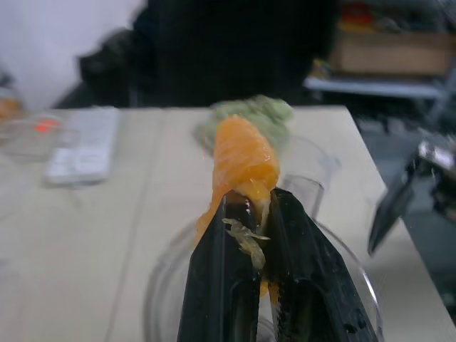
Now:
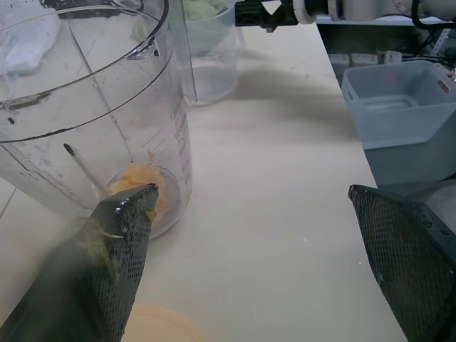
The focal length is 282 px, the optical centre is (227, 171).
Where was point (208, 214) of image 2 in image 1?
out of view
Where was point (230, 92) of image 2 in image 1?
hidden
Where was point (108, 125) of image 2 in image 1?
out of view
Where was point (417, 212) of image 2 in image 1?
on the gripper
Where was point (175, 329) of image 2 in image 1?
out of view
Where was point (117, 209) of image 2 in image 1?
on the gripper
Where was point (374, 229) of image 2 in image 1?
on the gripper
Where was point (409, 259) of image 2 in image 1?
on the gripper
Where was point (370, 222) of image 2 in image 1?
on the gripper
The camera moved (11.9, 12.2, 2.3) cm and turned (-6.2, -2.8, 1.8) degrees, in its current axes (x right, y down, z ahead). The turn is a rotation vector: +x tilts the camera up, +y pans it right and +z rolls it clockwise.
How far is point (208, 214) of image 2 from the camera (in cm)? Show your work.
In image 1: out of view, so can't triangulate
Depth by eye ≈ 27.1 cm
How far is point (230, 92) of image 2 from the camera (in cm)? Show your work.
In image 1: hidden, so can't triangulate
Depth by eye ≈ 37.9 cm
